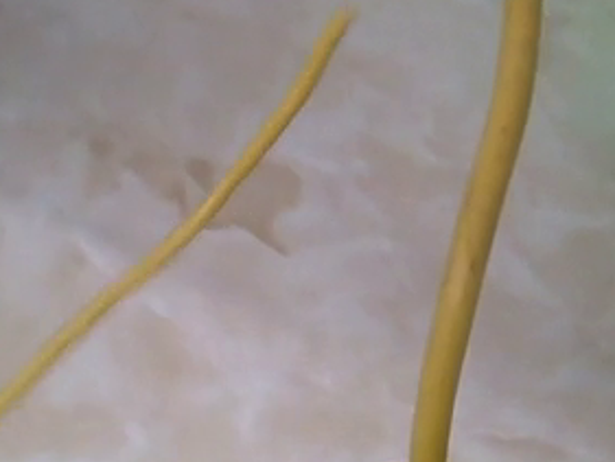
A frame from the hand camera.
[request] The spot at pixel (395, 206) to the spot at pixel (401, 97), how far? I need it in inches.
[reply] My estimate is 1.4 inches.
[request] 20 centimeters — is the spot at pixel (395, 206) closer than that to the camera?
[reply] nope
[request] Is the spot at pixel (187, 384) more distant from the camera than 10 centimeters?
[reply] yep
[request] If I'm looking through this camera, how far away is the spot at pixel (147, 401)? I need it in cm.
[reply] Around 26.0 centimeters.
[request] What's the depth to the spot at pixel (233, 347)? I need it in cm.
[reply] Around 25.8 centimeters.
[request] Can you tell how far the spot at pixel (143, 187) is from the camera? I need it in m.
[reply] It's about 0.280 meters away.
